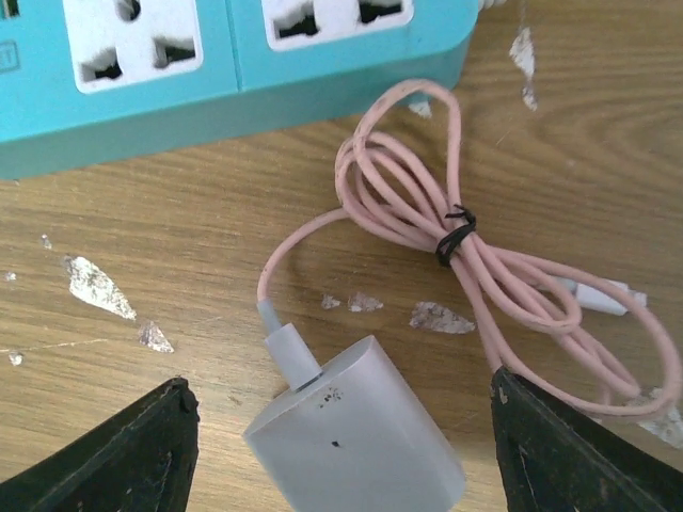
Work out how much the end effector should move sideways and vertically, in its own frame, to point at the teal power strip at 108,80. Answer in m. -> Move the gripper 0.058 meters to the left and 0.066 meters up.
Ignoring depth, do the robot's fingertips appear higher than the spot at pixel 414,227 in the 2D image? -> No.
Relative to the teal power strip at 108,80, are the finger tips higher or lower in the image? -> The finger tips are lower in the image.
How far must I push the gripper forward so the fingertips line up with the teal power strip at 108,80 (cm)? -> The teal power strip at 108,80: 3.9 centimeters.
